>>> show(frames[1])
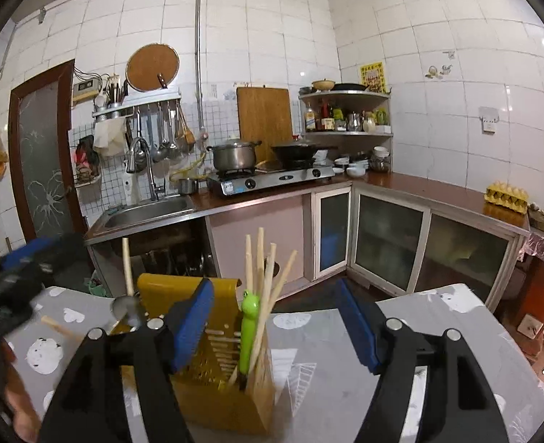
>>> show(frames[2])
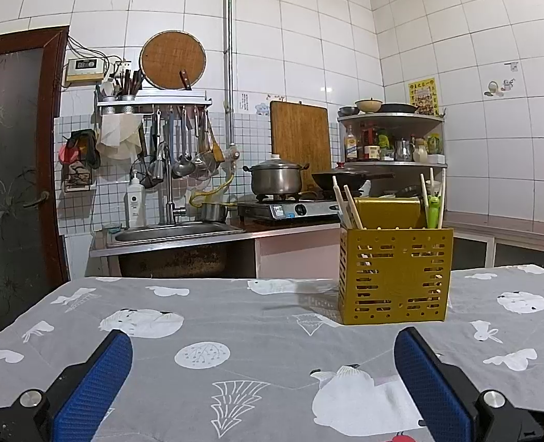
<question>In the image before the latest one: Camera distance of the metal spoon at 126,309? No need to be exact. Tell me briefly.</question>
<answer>Looks like 7 inches.</answer>
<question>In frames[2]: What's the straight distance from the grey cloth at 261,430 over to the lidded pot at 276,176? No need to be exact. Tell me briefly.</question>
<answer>Close to 52 inches.</answer>
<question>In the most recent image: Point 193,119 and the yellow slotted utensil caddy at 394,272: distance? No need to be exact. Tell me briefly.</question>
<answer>Straight line: 58 inches.</answer>
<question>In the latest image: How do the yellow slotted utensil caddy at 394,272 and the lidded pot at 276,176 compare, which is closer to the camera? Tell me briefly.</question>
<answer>The yellow slotted utensil caddy, it seems.</answer>
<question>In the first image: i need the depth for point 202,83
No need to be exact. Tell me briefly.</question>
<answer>It's 50 inches away.</answer>
